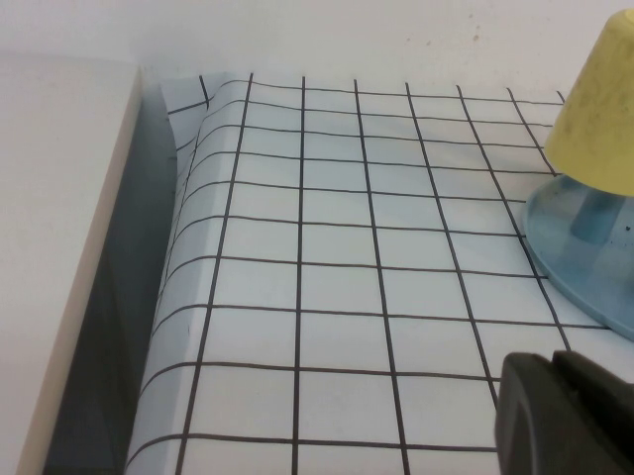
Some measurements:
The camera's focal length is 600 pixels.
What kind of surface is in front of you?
A white cloth-like cover with black grid lines
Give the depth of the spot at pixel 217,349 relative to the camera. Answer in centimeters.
31 centimeters
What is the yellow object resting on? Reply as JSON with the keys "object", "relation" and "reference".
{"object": "yellow object", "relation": "on", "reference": "round blue dish"}
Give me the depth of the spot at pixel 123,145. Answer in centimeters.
47 centimeters
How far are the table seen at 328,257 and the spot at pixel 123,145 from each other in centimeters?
20 centimeters
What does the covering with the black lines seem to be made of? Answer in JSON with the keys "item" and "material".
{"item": "covering with black lines", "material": "fabric"}
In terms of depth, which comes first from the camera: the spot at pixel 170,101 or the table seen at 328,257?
The table seen at 328,257
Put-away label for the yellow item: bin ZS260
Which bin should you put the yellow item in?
Bin ZS260
